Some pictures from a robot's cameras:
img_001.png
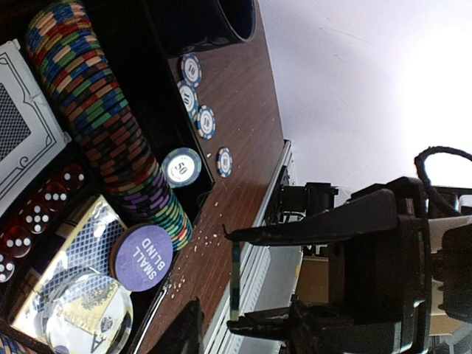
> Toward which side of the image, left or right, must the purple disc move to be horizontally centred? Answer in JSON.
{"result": "right"}
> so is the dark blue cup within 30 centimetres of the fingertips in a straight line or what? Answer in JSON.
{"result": true}
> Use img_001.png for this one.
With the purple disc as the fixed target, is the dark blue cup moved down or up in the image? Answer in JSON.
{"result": "down"}
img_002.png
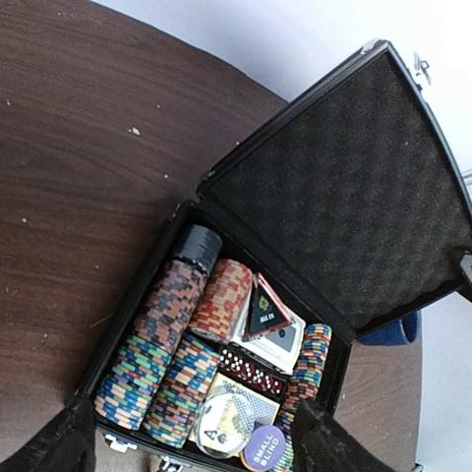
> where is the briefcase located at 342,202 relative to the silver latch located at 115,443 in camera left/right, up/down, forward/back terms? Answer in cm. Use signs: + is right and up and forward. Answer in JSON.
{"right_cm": 19.3, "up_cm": 18.3, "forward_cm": 7.0}
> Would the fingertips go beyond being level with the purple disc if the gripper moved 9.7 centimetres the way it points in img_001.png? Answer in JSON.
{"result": true}
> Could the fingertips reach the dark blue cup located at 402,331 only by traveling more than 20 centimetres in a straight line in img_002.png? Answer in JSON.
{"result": true}
